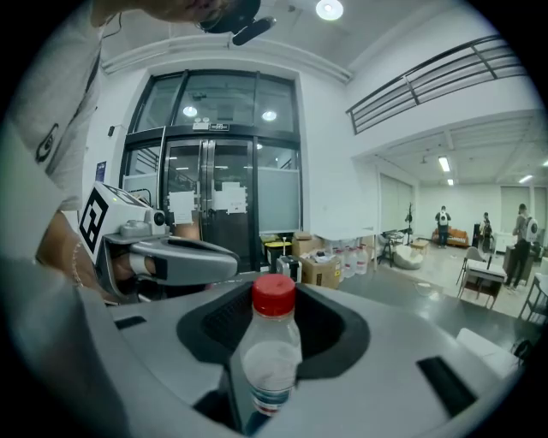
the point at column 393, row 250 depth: 2.70 m.
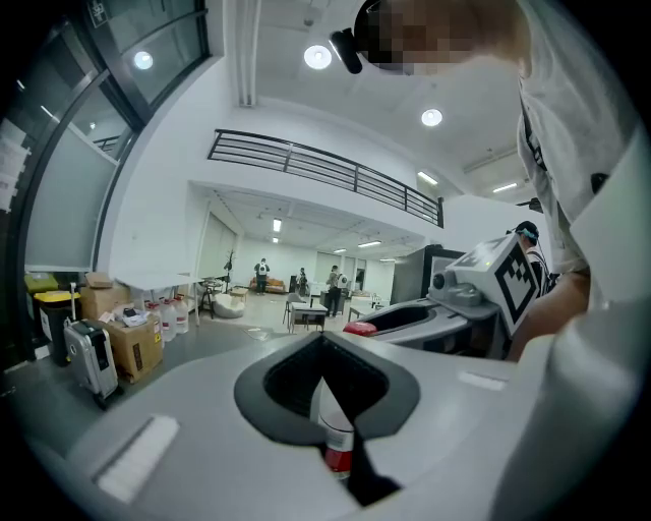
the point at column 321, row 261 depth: 6.41 m.
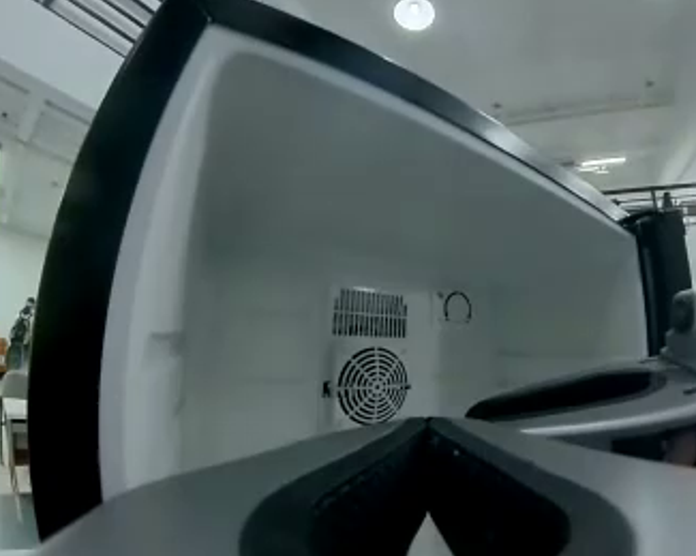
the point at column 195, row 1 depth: 0.10 m.
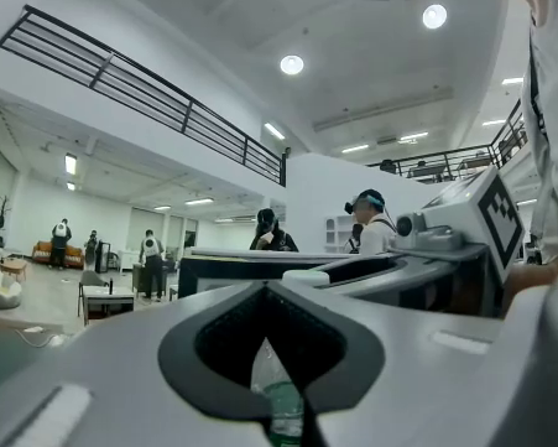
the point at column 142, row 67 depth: 1.81 m.
